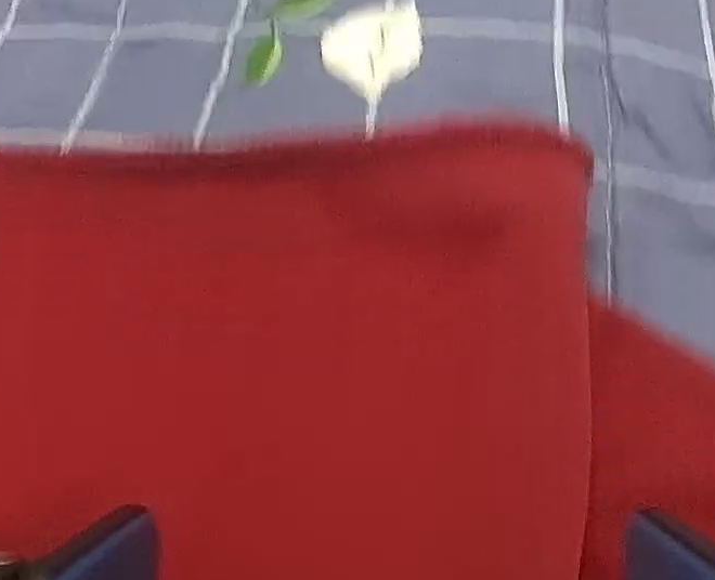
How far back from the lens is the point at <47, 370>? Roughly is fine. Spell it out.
twenty-five centimetres

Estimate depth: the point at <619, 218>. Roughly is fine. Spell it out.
twenty-five centimetres

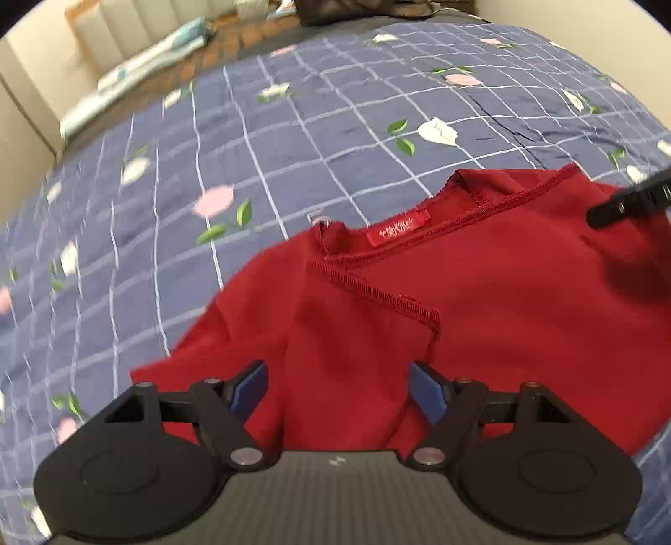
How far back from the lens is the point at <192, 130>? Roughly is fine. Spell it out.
thirty-seven centimetres

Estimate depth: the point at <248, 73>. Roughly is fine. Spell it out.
forty-three centimetres

